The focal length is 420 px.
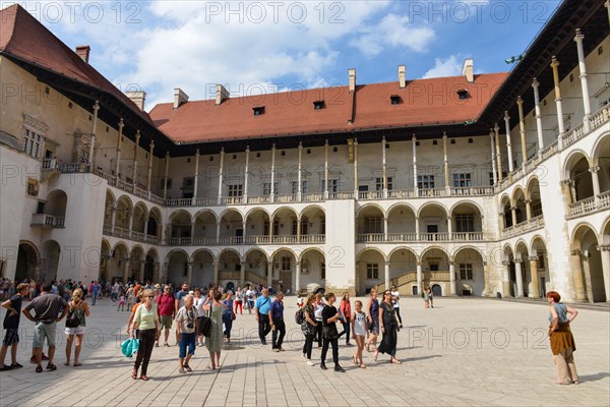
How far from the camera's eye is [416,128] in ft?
109

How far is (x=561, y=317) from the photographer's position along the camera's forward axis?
6.67 m

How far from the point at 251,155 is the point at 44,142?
1680 cm

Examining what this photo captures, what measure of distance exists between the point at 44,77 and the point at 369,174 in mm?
24623

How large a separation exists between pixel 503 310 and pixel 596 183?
738cm

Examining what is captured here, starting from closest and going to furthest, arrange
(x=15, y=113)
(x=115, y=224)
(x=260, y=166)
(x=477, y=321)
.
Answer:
(x=477, y=321)
(x=15, y=113)
(x=115, y=224)
(x=260, y=166)

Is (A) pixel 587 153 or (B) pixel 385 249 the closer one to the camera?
(A) pixel 587 153

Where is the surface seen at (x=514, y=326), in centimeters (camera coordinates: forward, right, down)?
(1320, 666, 389)

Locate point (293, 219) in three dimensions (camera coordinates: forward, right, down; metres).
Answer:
(37.50, -1.05, 1.42)

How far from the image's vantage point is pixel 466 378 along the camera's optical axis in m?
6.90

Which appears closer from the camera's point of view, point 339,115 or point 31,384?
point 31,384

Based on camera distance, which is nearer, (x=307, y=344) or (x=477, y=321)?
(x=307, y=344)

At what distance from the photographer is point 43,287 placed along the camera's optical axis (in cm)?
718

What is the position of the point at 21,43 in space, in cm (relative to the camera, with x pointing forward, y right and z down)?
(2478, -1687, -954)

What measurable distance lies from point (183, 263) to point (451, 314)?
27707 millimetres

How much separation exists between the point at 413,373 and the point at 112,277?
29.7 meters

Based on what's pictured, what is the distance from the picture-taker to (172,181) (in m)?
40.2

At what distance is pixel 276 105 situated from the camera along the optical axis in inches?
1641

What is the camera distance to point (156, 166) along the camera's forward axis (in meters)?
40.6

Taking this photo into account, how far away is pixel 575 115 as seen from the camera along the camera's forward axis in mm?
23812

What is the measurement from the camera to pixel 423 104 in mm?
36375

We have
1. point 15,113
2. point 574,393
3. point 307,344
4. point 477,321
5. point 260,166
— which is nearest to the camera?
point 574,393

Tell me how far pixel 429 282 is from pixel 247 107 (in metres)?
24.5
